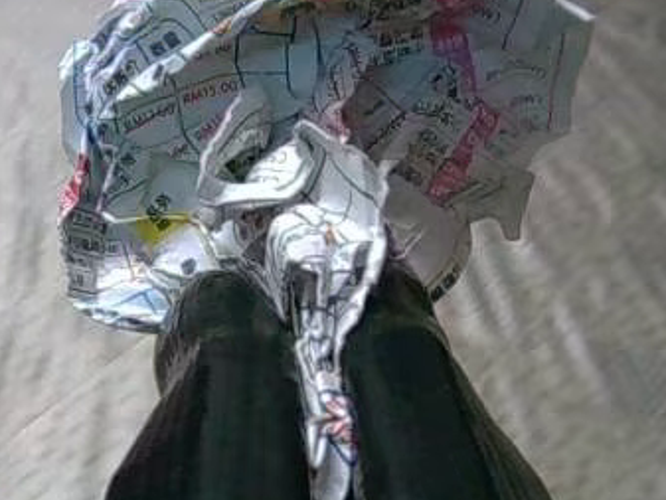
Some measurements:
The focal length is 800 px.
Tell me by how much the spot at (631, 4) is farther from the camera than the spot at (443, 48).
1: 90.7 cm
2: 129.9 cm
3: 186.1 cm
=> 1: 90.7 cm
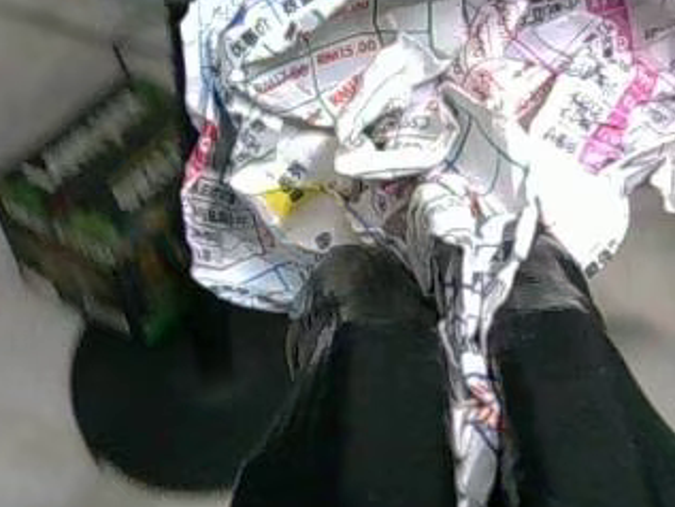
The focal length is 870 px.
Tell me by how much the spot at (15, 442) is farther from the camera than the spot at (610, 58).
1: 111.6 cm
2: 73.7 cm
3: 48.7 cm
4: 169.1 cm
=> 2: 73.7 cm
